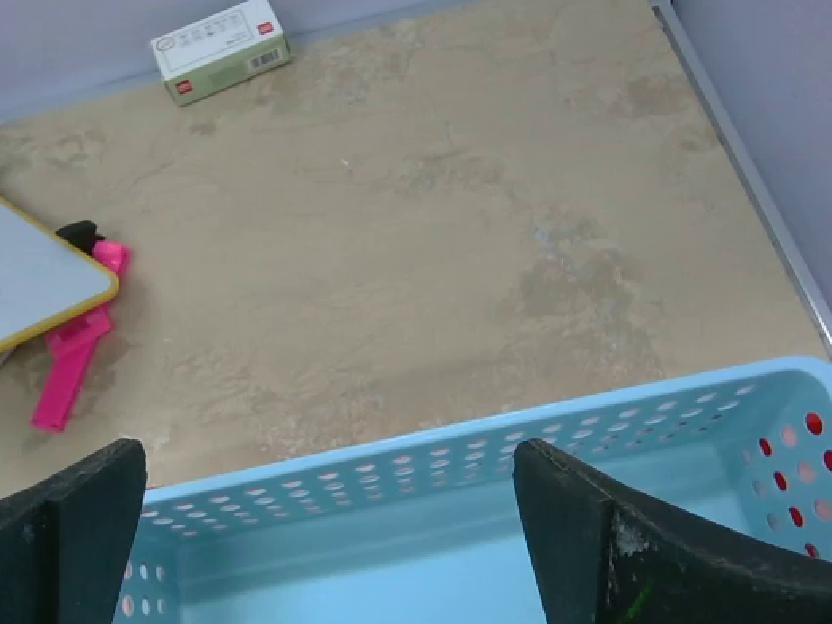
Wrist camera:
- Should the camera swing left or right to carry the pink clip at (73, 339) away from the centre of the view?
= right
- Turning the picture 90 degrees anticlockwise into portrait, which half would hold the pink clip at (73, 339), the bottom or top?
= bottom
